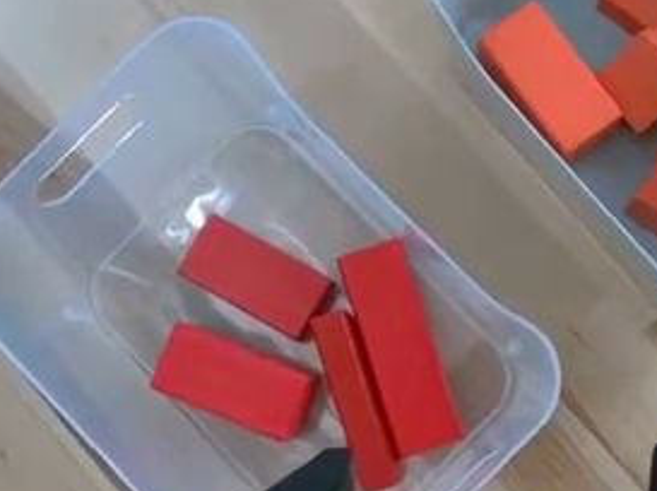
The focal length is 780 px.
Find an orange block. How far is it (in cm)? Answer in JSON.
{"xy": [537, 68], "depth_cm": 32.0}
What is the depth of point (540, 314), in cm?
34.5
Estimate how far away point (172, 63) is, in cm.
35.9
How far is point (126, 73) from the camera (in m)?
0.360
